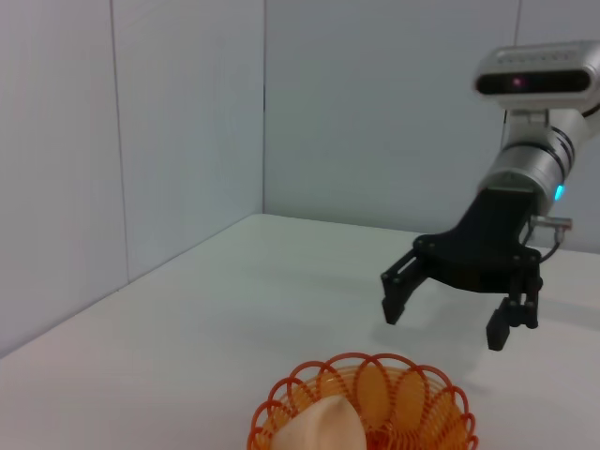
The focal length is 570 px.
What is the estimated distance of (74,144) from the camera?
58.0cm

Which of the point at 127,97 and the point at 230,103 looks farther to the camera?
the point at 230,103

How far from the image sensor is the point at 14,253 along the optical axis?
0.531m

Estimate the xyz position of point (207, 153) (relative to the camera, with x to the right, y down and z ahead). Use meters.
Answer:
(-0.125, -0.108, 0.831)

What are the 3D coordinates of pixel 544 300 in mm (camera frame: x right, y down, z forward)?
(302, 88, 694)

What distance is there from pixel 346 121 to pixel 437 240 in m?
0.527

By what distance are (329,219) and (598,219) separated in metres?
0.414

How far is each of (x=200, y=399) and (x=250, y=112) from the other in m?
0.570

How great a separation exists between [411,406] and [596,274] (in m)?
0.471

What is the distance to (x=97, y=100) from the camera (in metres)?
0.603

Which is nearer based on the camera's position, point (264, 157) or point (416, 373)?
point (416, 373)

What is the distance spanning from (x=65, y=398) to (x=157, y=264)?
0.288 meters

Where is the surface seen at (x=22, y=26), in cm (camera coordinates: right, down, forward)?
(-23.6, -17.5, 50.2)

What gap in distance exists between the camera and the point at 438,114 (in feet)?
2.905

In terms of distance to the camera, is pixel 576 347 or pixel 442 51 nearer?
pixel 576 347

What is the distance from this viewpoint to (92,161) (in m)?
0.607

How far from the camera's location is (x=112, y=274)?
2.186 feet

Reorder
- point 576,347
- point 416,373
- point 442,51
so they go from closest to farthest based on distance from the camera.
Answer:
point 416,373, point 576,347, point 442,51

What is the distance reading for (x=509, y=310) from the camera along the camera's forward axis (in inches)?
16.28

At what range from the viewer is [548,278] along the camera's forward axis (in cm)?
76.1

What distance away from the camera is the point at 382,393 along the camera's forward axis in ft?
1.513

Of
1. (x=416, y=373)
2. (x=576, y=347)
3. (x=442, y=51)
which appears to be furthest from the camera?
(x=442, y=51)

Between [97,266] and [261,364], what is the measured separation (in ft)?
0.752
